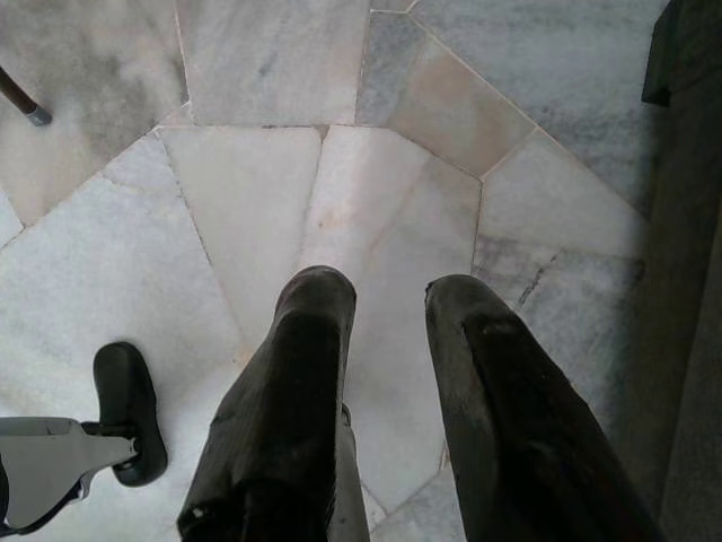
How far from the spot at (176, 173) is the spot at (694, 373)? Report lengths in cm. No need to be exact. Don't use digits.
sixty-six centimetres
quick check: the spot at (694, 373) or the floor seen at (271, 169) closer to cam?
the spot at (694, 373)
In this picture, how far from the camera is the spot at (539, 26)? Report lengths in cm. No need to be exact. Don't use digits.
sixty-six centimetres
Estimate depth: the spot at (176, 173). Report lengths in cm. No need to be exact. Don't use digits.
sixty-five centimetres
